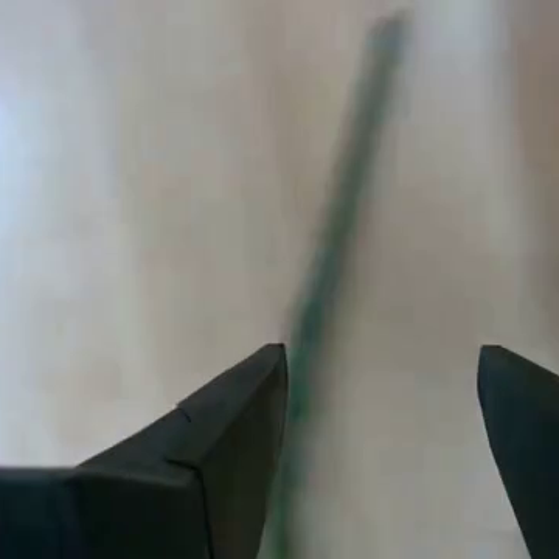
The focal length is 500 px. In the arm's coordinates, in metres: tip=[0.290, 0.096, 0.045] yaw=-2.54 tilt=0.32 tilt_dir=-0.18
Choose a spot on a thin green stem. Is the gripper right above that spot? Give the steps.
Thin green stem: at (337, 264)
Spot straight below the gripper: (418, 317)
Error right in the image ≈ -0.028 m
Error up in the image ≈ 0.018 m
Image right, in the arm's axes = (cos(yaw), sin(yaw)) = (cos(-2.54), sin(-2.54)) = (-0.824, -0.566)
Image up, in the arm's axes = (-sin(yaw), cos(yaw)) = (0.566, -0.824)
Move = error right × image right + error up × image up = -0.028 × (-0.824, -0.566) + 0.018 × (0.566, -0.824) = (0.033, 0.001) m
Goal = tip + move = (0.290, 0.096) + (0.033, 0.001) = (0.323, 0.097) m
Length of the move = √(0.033² + 0.001²) = 0.033 m
Lined up (within 0.02 m)? 0.033 ≥ 0.02, so no
